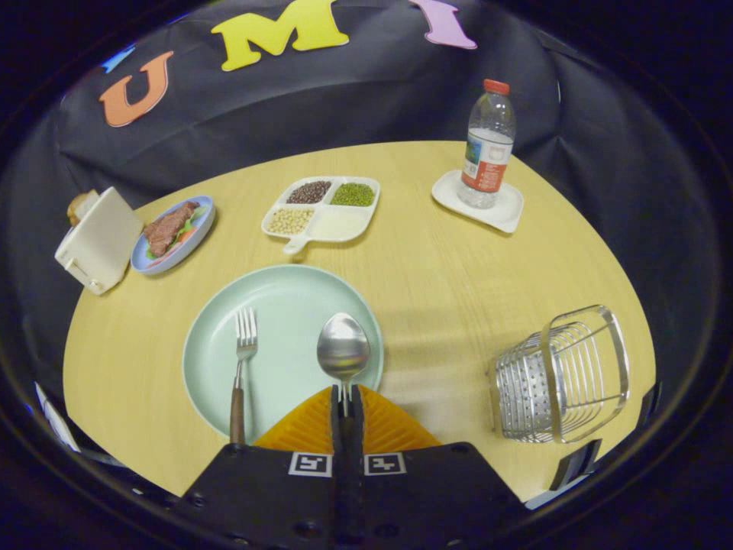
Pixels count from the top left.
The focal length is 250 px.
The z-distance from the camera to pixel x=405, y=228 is 32.8 cm.
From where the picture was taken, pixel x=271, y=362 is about 20.9 cm away.
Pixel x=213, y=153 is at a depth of 54.2 cm.
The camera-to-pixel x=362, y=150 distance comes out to 51.5 cm.
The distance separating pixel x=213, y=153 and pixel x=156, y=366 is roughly 68.0 cm.
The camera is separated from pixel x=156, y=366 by 20.4 cm.
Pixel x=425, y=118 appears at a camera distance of 58.2 cm.
